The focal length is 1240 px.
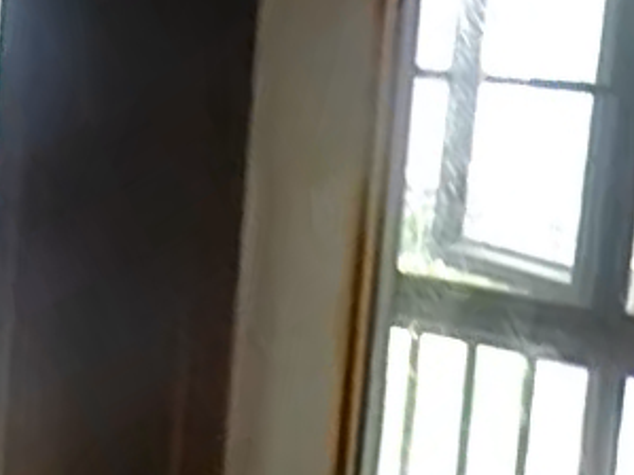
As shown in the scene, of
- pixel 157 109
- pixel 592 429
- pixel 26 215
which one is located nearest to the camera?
pixel 26 215

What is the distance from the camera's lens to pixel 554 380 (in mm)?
1858

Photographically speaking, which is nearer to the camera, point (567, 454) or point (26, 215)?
point (26, 215)

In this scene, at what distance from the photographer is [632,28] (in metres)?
1.799

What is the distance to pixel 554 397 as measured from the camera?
187.6 cm

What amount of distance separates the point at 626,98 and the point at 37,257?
1.630 meters

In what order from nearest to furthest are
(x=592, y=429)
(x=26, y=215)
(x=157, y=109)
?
1. (x=26, y=215)
2. (x=157, y=109)
3. (x=592, y=429)

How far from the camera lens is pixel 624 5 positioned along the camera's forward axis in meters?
1.825

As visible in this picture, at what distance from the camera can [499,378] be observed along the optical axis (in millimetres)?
1842

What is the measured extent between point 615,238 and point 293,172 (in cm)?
167.5

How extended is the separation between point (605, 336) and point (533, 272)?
0.191m

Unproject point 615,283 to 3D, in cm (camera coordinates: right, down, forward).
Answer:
(47.9, 7.3, 196.8)

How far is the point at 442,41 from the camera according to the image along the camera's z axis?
1782 mm

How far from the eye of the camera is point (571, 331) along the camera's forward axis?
1943 millimetres

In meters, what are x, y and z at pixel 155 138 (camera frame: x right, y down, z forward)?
(-0.045, -0.027, 0.347)

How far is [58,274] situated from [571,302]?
1.658m

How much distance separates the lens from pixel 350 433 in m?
0.323

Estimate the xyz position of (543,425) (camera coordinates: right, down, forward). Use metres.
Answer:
(0.355, 0.294, 1.933)

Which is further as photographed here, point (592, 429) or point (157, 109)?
point (592, 429)

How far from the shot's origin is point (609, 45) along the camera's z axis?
73.00 inches

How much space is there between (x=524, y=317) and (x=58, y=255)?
1.593 meters
